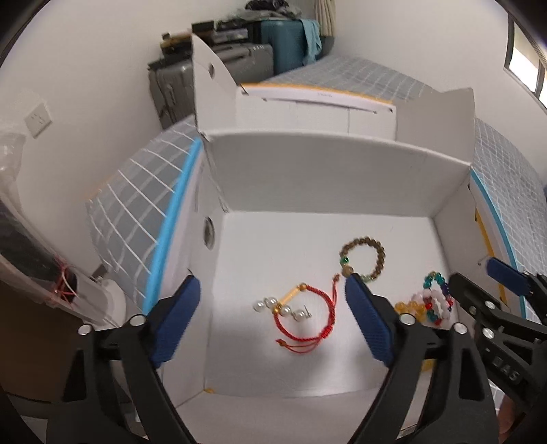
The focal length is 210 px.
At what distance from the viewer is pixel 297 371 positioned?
172 mm

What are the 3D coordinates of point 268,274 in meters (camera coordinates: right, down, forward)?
(-0.003, 0.056, 0.230)

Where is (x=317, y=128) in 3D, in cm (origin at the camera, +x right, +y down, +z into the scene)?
(9.1, -19.0, 37.9)

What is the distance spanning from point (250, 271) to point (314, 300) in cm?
7.7

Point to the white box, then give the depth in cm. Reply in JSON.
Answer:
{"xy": [328, 178], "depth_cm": 22.0}

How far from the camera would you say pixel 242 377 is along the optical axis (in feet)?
0.55

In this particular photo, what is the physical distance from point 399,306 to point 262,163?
0.22 metres

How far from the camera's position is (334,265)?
234mm

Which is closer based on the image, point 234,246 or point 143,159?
point 234,246

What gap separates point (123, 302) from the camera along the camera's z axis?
2.280 feet

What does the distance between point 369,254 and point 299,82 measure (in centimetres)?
68.1

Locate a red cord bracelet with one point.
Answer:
(307,318)

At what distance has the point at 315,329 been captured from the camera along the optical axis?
196 mm

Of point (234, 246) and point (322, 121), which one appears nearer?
point (234, 246)

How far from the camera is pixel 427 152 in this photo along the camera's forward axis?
0.18 metres

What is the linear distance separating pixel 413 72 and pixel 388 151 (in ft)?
3.57

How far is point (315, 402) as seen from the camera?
0.504 feet

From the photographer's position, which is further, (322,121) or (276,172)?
(322,121)

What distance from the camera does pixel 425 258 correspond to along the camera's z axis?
0.768 ft
